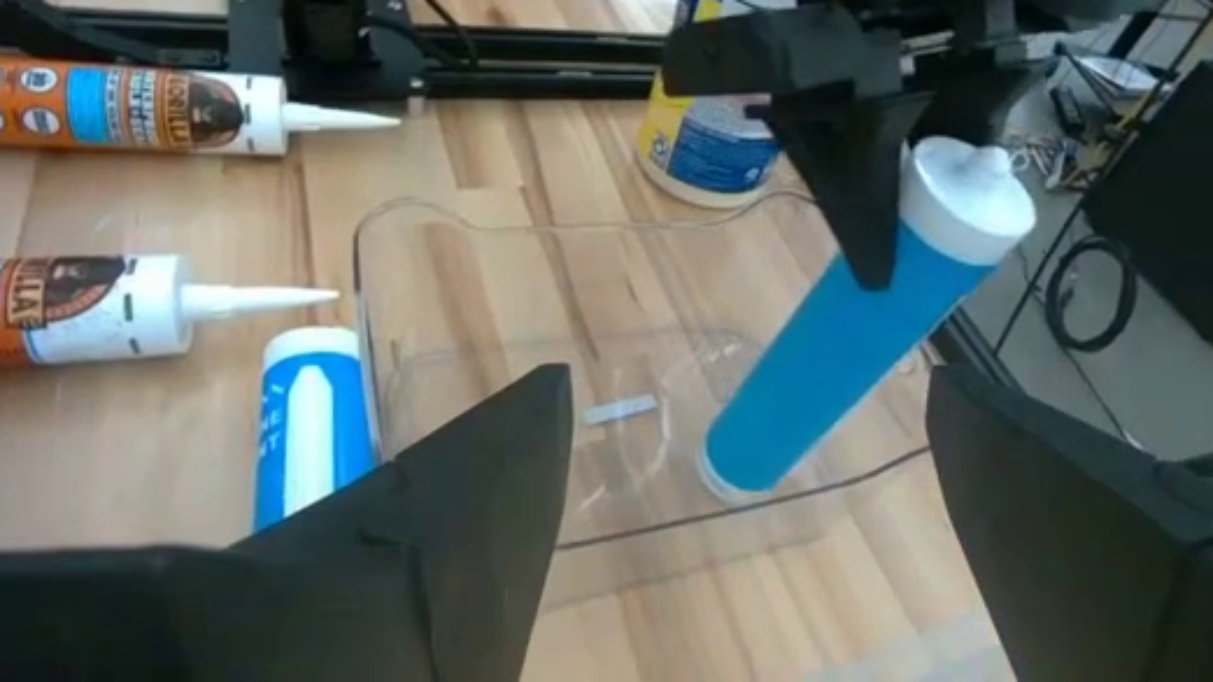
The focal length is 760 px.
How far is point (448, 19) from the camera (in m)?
0.610
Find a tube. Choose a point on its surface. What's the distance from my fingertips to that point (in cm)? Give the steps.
Where the fingertips would meet: pixel (758, 393), depth ≈ 10.9 cm
Tube: pixel (43, 103), depth ≈ 41.1 cm
Ahead = object depth - fingertip depth = 41.1 - 10.9 = 30.2 cm
Right of the fingertips ≈ -36.3 cm
Down from the fingertips ≈ -10.7 cm
Straight-line distance = sqrt(ahead^2 + right^2 + down^2) = sqrt(30.2^2 + (-36.3)^2 + (-10.7)^2) = 48.4 cm
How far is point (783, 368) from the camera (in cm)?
32.5
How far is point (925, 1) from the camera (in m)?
0.239
